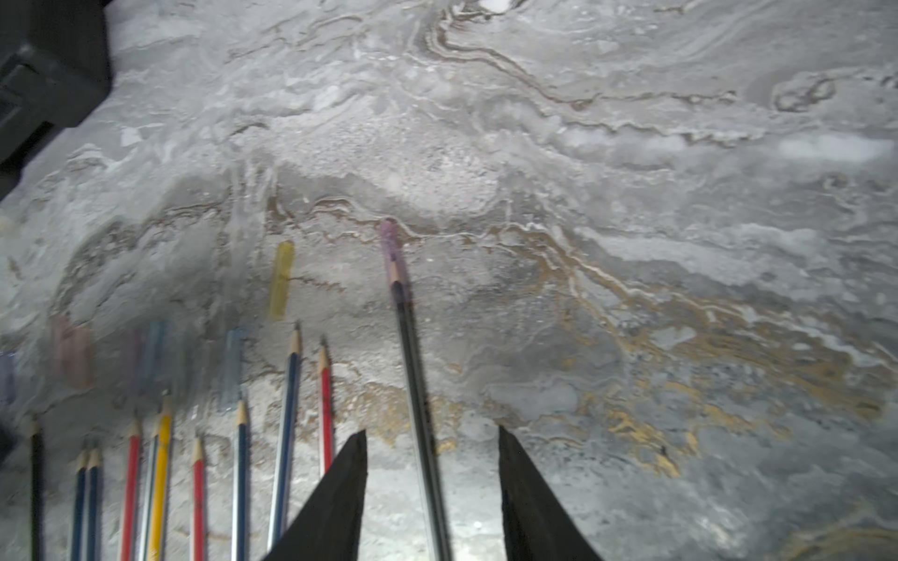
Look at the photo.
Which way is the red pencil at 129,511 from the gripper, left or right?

Hmm, left.

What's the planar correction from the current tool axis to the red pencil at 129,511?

It's 20 centimeters to the left and 13 centimeters down in the gripper's frame.

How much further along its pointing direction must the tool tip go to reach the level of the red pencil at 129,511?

6 centimeters ahead.

